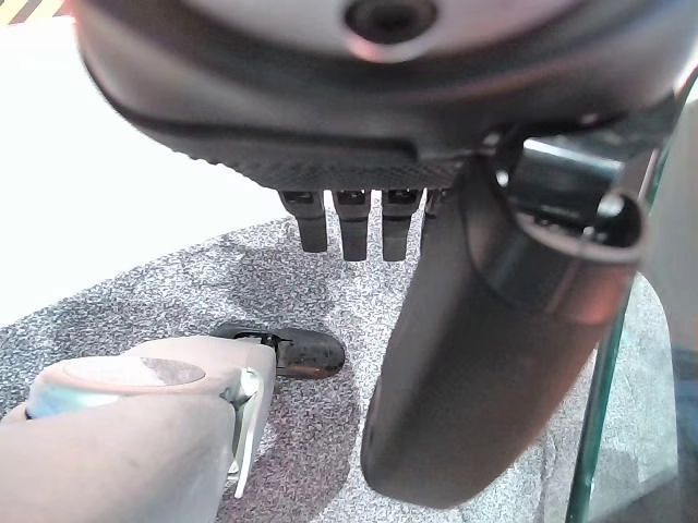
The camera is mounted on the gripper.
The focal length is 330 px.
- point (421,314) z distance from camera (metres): 0.075
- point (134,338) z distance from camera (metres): 0.450
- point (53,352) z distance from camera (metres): 0.427
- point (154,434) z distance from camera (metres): 0.156
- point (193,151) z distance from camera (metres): 0.083
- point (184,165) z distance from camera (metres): 0.491
